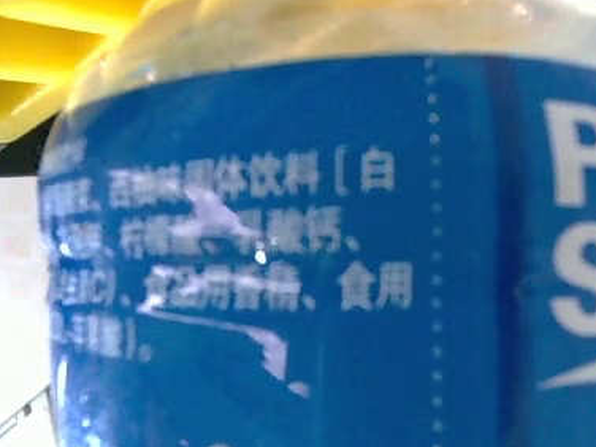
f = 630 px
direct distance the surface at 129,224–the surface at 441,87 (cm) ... 3
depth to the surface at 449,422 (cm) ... 5
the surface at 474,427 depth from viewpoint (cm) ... 5
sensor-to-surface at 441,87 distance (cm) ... 5
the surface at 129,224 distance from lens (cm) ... 6
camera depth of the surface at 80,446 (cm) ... 6
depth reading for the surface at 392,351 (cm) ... 5
